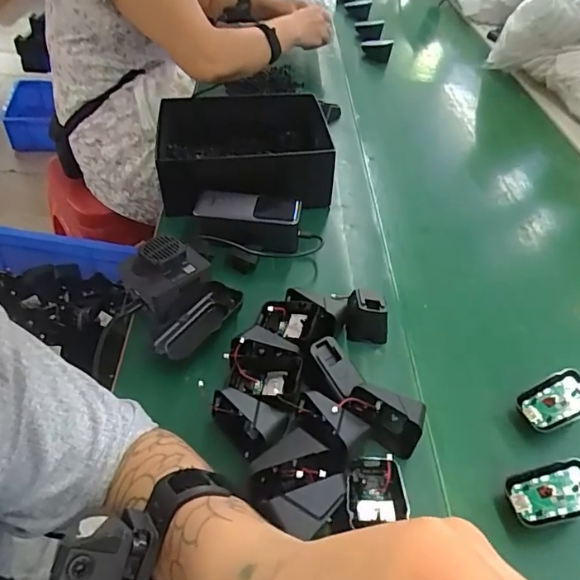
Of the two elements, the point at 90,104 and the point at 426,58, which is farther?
the point at 426,58

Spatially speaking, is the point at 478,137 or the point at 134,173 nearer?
the point at 134,173

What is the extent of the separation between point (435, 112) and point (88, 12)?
72.5 centimetres

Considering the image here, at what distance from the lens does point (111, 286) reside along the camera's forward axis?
910 mm

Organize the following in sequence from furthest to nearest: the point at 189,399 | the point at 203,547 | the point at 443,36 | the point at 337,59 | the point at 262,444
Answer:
the point at 443,36 > the point at 337,59 > the point at 189,399 > the point at 262,444 > the point at 203,547

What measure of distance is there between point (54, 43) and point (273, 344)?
794 millimetres

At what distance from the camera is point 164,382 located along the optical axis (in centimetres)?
50.6

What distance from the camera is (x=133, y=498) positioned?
27.8cm

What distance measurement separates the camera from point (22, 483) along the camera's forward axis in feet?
0.89

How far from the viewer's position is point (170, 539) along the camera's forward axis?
227 mm

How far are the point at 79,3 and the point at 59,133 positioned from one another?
27.1 cm

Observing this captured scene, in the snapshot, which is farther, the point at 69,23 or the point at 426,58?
the point at 426,58

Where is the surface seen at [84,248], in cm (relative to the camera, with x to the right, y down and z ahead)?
(-37.5, -7.6, 90.7)

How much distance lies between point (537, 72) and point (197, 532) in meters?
1.18

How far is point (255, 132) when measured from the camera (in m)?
0.80

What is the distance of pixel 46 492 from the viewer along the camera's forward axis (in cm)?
28.3

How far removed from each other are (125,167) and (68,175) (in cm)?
20.6

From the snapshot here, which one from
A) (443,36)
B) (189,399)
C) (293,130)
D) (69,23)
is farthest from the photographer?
(443,36)

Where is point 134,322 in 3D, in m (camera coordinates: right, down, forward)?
(-0.165, 0.035, 0.526)

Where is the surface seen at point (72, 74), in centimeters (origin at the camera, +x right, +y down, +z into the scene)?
(-41.3, -40.8, 94.2)

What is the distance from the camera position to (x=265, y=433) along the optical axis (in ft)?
1.34

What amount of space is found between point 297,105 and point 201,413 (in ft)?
1.66

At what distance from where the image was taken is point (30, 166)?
2147mm
